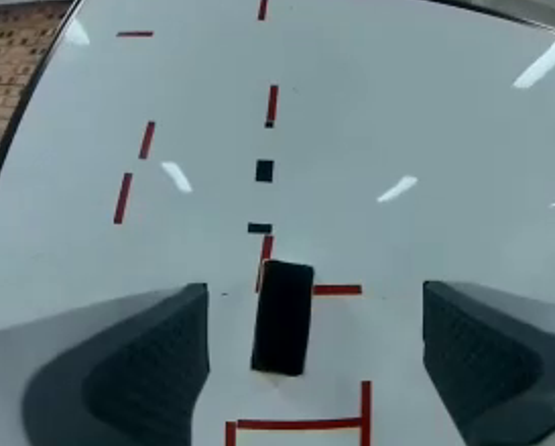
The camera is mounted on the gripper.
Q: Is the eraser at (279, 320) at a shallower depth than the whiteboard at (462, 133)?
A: yes
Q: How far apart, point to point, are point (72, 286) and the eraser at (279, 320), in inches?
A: Estimated: 9.5 inches.
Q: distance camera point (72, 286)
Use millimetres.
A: I'd say 342 millimetres.
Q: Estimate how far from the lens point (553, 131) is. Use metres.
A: About 0.382 metres.
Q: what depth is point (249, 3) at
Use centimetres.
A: Its depth is about 42.2 centimetres.
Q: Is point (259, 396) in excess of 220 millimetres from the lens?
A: yes
